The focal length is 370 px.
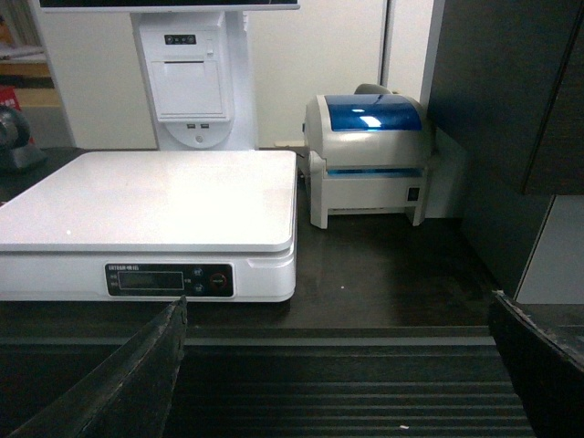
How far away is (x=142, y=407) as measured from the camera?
7.8 cm

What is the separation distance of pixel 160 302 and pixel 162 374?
34.8 cm

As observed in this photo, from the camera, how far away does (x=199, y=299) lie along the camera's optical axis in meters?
0.38

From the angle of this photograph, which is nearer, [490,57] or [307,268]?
[490,57]

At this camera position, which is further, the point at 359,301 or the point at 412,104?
the point at 412,104

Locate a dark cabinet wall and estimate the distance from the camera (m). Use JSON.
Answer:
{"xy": [496, 137], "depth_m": 0.324}

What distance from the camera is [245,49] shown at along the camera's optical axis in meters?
0.61

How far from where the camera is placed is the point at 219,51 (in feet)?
1.86

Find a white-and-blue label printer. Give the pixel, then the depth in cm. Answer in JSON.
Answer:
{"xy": [370, 155], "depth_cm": 50.2}

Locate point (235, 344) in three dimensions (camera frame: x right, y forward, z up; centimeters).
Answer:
(-6.7, 39.4, -12.5)

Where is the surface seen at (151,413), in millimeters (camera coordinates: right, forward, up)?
(-33, 82, -42)

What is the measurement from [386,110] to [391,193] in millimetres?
116

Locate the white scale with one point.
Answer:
(150, 196)

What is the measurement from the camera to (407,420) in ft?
1.49

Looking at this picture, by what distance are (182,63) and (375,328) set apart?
0.48 m

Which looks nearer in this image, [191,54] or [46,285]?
[46,285]

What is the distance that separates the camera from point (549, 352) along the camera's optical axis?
0.08 metres

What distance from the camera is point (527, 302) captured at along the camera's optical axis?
0.41 meters

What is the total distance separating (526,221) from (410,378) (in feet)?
0.70

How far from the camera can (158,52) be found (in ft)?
1.86
